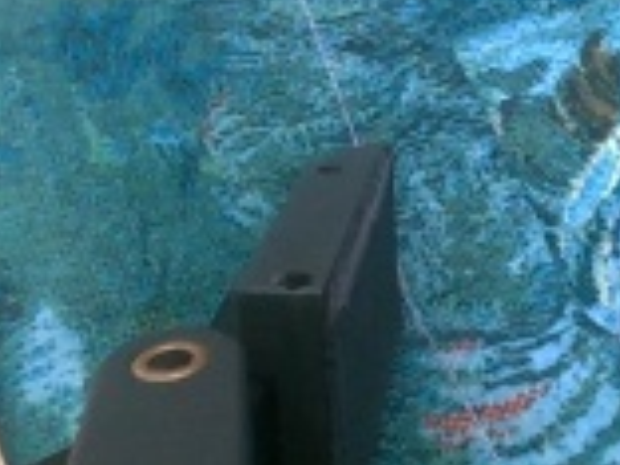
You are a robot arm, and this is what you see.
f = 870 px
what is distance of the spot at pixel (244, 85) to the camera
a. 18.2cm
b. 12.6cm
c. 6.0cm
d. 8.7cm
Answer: b
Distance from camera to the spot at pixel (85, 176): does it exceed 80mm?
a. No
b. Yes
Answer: b
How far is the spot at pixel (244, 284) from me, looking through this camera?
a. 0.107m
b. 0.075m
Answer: b
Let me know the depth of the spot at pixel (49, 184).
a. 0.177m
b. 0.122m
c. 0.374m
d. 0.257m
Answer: b
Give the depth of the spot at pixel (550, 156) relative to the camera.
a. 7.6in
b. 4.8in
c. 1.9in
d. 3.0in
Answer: b
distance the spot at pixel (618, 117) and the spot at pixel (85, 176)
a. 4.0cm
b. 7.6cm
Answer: b
